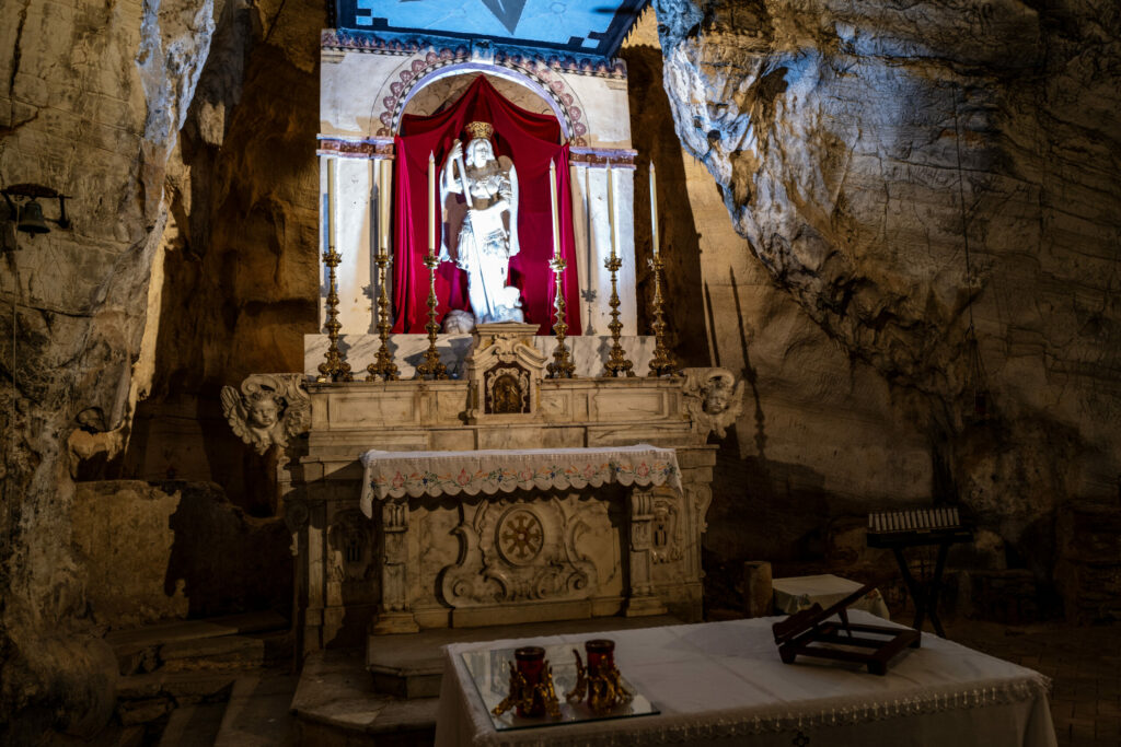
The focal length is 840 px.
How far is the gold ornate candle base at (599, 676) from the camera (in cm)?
273.2
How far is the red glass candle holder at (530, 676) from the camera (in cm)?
269.3
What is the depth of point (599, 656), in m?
2.75
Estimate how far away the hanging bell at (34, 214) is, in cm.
508.2
